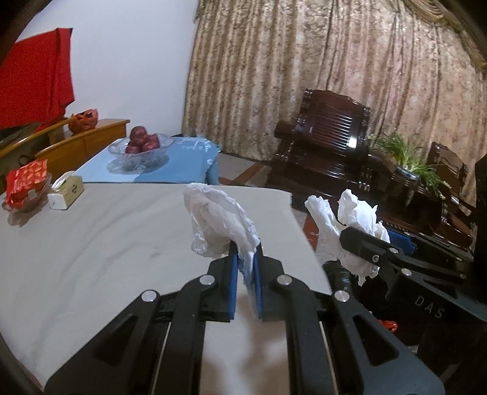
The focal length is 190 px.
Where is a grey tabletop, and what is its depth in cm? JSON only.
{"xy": [91, 243], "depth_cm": 29.2}
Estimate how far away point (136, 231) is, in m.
0.356
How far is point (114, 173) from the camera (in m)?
0.555
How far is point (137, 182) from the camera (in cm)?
52.6
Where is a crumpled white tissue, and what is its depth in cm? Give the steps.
Location: (218, 225)
Opposite edges: (204, 256), (238, 203)
Apparent span = √((238 − 204)² + (256 − 203)²) = 63 px
True span ≈ 3.9 cm
Distance from the camera = focal length × true span ÷ apparent span = 190 × 3.9 ÷ 63 = 11.8 cm
